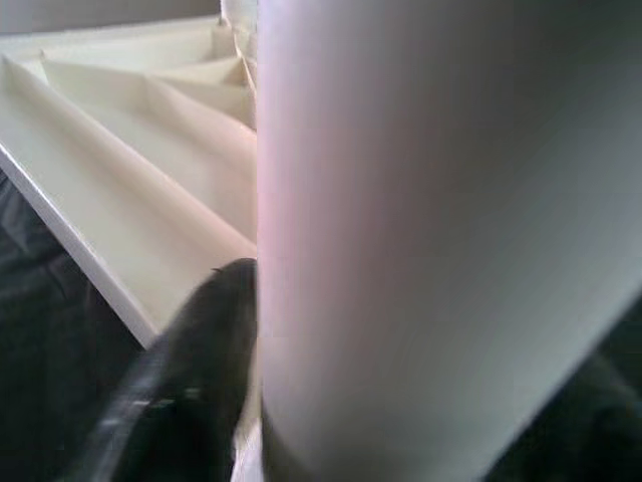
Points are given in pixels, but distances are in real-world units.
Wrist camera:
How much is the distance from pixel <339, 63> to pixel <224, 276>? Roughly is fine. That's roughly 5 centimetres.
From this vantage point, how far off is the leg near <432, 230>? Roughly is fine. Somewhere near 5 centimetres.
What's the length of the vector from pixel <387, 36> to pixel <442, 204>? Roughly is fine. Approximately 2 centimetres.
What distance separates pixel <180, 333> from the camera? Roughly is fine. About 7 centimetres.
Determine whether pixel <442, 204> is positioned at a distance of less than 3 centimetres from the camera. Yes or no? no
